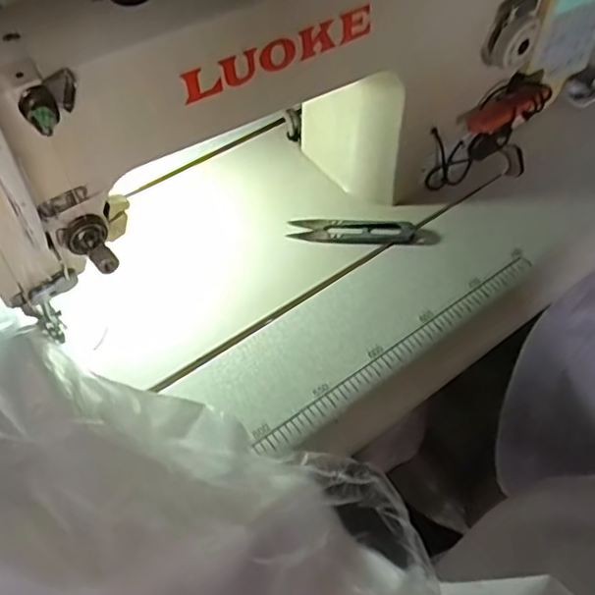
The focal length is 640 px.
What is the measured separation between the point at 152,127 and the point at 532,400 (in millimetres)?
553

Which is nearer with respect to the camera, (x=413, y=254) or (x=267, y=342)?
(x=267, y=342)

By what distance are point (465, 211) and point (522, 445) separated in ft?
1.15

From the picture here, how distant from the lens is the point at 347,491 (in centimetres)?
39.0

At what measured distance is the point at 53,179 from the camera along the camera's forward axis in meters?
0.32

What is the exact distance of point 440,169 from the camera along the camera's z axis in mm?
551

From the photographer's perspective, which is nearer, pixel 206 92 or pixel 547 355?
pixel 206 92

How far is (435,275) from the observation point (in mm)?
506

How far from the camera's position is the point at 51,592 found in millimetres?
316

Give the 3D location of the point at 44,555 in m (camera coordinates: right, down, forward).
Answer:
(-0.128, 0.131, 0.323)

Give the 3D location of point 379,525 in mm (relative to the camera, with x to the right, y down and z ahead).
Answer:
(51, 143, 398)

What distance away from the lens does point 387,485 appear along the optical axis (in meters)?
0.39

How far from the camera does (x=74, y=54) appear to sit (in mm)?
305

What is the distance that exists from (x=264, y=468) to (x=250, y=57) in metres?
0.23

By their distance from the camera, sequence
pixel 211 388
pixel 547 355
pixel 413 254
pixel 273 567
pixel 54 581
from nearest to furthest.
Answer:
pixel 54 581, pixel 273 567, pixel 211 388, pixel 413 254, pixel 547 355

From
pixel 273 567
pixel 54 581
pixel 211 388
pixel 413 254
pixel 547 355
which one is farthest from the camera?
pixel 547 355

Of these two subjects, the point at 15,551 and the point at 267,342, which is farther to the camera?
the point at 267,342

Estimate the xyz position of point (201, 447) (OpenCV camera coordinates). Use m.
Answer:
(-0.056, 0.087, 0.370)

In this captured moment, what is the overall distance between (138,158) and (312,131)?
0.774ft

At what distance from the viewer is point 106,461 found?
1.144 feet

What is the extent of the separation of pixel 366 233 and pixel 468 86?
138 millimetres

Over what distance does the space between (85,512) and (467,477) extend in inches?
38.00

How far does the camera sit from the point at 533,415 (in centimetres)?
73.3
